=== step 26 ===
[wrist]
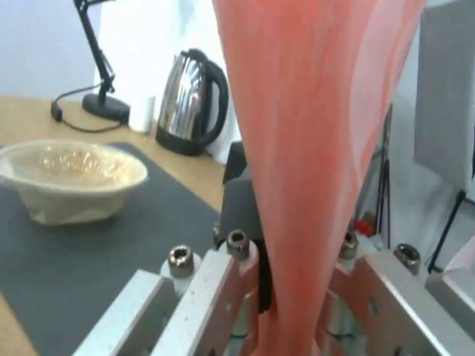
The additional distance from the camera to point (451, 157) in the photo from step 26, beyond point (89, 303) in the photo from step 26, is 104.8 cm.
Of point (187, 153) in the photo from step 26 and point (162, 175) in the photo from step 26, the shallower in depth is point (162, 175) in the photo from step 26.
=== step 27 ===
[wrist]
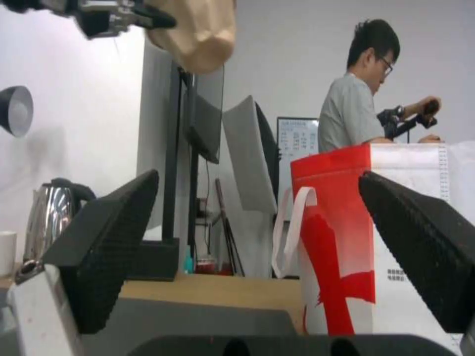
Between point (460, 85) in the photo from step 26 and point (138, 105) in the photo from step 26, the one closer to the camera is point (138, 105) in the photo from step 26.
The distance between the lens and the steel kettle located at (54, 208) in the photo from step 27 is 75.2 cm.
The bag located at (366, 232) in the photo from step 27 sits 31.7 cm from the camera.
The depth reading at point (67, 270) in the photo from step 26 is 37.2 cm.
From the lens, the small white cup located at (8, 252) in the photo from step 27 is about 71.3 cm away.
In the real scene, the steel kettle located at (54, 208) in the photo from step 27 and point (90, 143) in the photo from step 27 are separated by 21.9 cm, point to point.
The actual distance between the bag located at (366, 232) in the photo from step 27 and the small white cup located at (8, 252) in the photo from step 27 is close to 96.5 cm.
